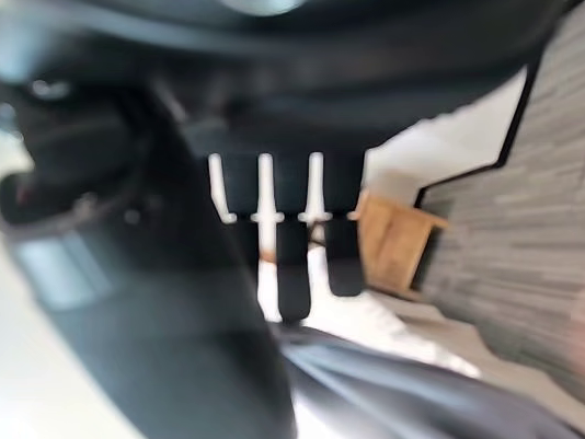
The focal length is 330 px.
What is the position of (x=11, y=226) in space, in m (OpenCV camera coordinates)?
(-0.040, 0.001, 0.047)

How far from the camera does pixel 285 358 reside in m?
0.087

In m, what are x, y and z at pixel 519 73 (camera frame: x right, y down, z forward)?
(0.043, -0.028, 0.064)

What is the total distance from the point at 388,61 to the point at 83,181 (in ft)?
0.168

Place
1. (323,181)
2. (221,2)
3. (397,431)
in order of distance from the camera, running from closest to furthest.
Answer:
(221,2) < (397,431) < (323,181)

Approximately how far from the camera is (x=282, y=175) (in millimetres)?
117

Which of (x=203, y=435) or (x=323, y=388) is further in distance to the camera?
(x=323, y=388)

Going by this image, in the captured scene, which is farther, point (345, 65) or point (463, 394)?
point (463, 394)

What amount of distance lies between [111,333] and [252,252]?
69mm

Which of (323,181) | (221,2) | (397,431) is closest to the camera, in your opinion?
(221,2)

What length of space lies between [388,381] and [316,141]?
0.067 m

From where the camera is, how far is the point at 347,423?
0.085m

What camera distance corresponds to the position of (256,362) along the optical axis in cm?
6.6

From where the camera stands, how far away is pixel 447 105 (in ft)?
0.222

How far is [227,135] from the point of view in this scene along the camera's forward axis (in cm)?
6.6

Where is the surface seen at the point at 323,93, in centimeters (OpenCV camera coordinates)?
(0.5, -2.2, 5.8)

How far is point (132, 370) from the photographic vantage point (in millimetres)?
56

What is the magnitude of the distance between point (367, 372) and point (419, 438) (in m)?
0.019

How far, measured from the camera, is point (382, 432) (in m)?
0.084

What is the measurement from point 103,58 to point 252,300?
4.9 cm

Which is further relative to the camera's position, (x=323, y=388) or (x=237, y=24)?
(x=323, y=388)

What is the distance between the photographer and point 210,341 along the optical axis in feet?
0.192

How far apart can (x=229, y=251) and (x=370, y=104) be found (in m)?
0.039
